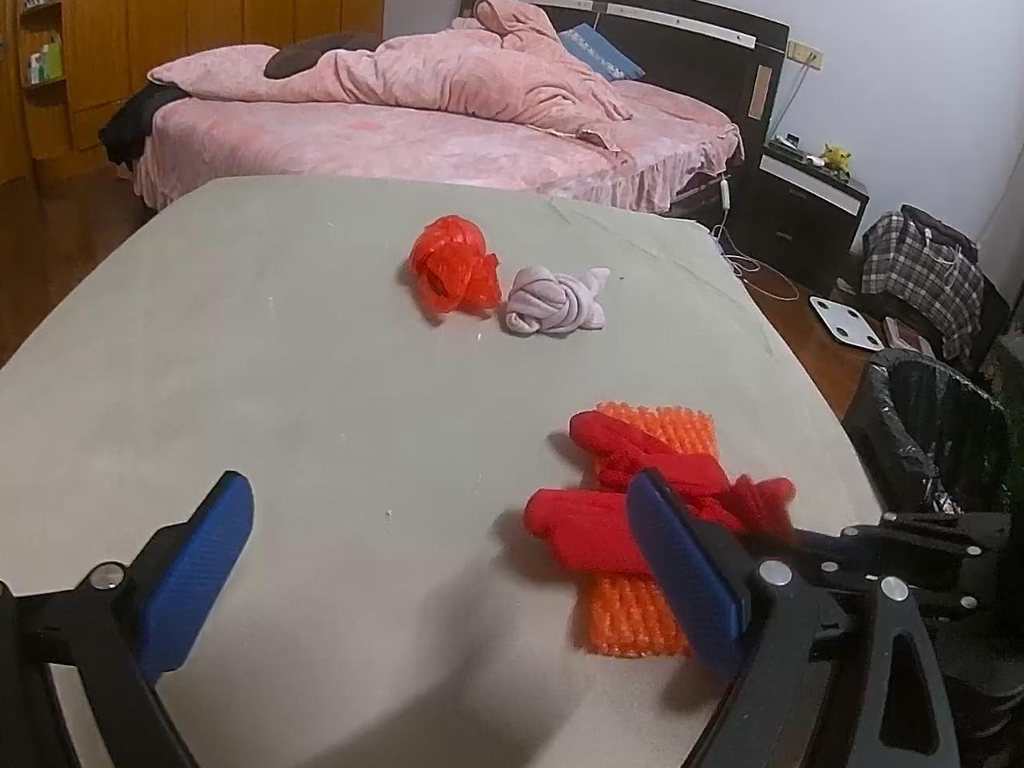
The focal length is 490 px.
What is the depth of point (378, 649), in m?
0.14
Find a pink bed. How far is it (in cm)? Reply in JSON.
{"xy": [440, 122], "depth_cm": 98.4}
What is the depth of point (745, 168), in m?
1.61
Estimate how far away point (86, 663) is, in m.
0.04
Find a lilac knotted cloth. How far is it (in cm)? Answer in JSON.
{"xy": [555, 300], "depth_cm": 28.5}
